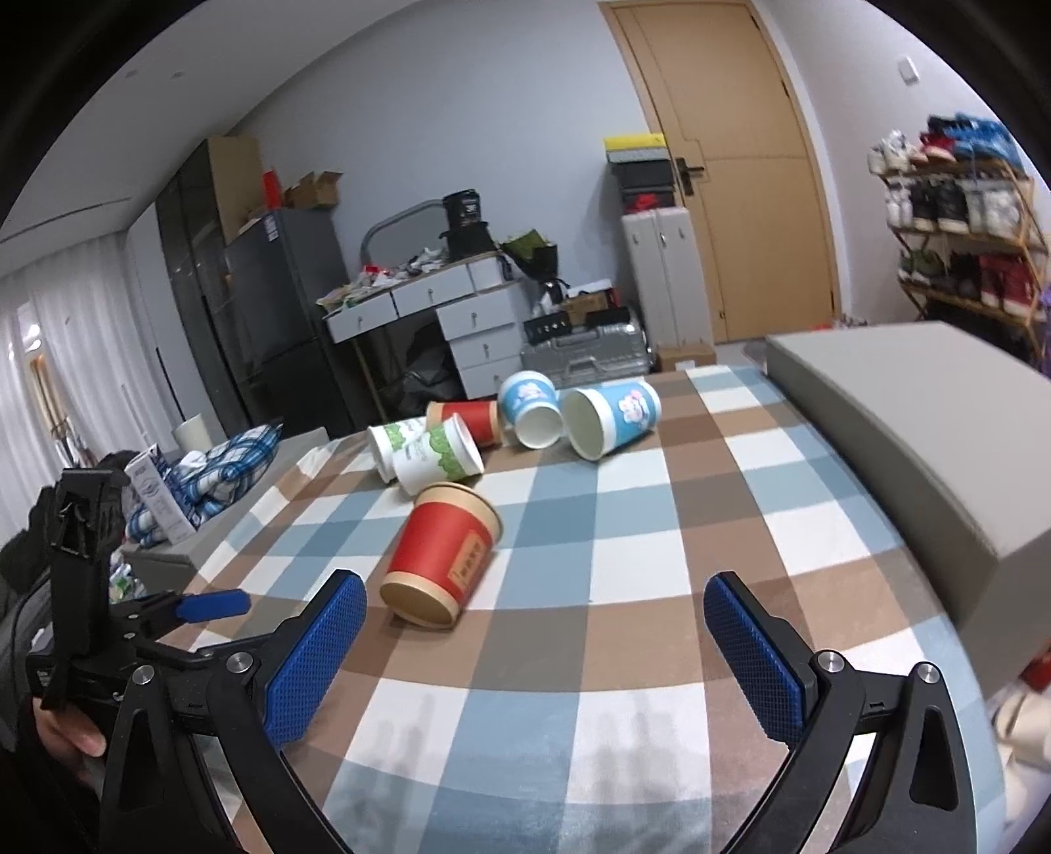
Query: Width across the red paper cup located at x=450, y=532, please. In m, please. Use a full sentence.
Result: From the image, the width of the red paper cup located at x=450, y=532 is estimated at 0.058 metres.
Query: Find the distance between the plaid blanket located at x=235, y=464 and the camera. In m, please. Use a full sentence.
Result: From the viewpoint of this photo, the plaid blanket located at x=235, y=464 is 0.440 metres away.
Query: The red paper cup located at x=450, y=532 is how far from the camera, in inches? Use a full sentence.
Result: The z-distance from the camera to the red paper cup located at x=450, y=532 is 9.9 inches.
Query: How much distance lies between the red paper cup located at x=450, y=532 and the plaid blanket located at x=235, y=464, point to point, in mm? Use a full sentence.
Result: Going straight from the red paper cup located at x=450, y=532 to the plaid blanket located at x=235, y=464 covers 403 millimetres.
